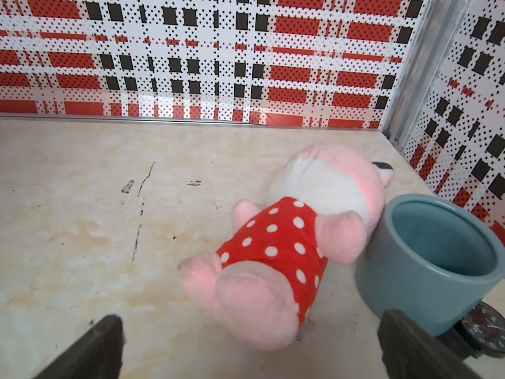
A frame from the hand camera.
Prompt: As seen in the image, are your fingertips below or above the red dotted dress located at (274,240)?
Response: Below

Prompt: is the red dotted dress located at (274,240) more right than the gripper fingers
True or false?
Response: True

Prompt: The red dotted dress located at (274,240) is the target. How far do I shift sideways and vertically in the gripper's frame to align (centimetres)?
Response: 1.7 centimetres to the right, 2.5 centimetres down

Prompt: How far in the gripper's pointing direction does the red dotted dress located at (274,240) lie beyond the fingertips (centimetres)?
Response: Roughly 8.5 centimetres

